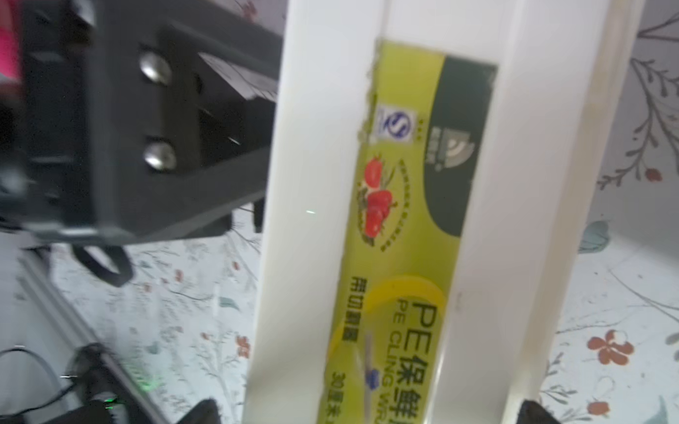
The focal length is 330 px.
the point at (87, 154) z-depth: 9.3 centimeters
larger camera distance the point at (242, 246) or the point at (325, 191): The point at (242, 246)
direct distance the point at (323, 220)–the point at (473, 386): 5.9 centimeters
the point at (472, 83) distance from lens: 7.7 centimeters
the point at (473, 386) distance to camera: 8.5 centimeters
the point at (332, 395) depth value: 8.5 centimeters
point-to-point distance the point at (325, 191)–the point at (332, 395): 5.1 centimeters
